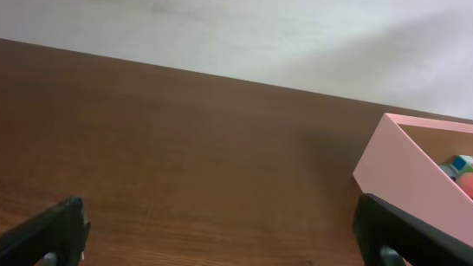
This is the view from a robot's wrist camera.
Q1. Does the colour cube at (468, 165) lie closer than 80 cm to the tips of the claw? Answer yes or no.
A1. Yes

